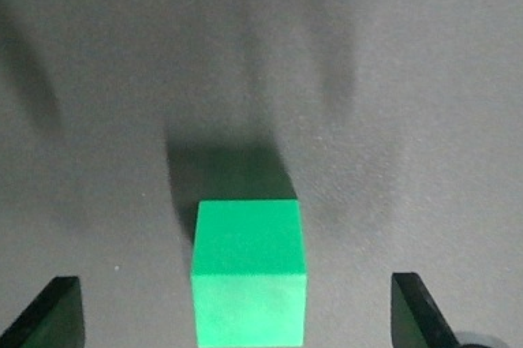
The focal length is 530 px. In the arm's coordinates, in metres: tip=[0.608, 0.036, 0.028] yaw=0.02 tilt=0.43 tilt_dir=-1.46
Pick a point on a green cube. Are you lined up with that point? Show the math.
Green cube: at (250, 272)
Where the gripper would land: (238, 308)
Gap right in the image: about 0.004 m
Gap up in the image: about 0.014 m
Image right, in the arm's axes = (cos(yaw), sin(yaw)) = (cos(0.02), sin(0.02)) = (1.000, 0.020)
Image up, in the arm's axes = (-sin(yaw), cos(yaw)) = (-0.020, 1.000)
Move = gap right * image right + gap up * image up = 0.004 * (1.000, 0.020) + 0.014 * (-0.020, 1.000) = (0.004, 0.014) m
New position = tip + move = (0.608, 0.036) + (0.004, 0.014) = (0.612, 0.050) m
Length of the move = sqrt(0.004^2 + 0.014^2) = 0.015 m
Lined up (within 0.02 m)? 0.015 < 0.02, so yes
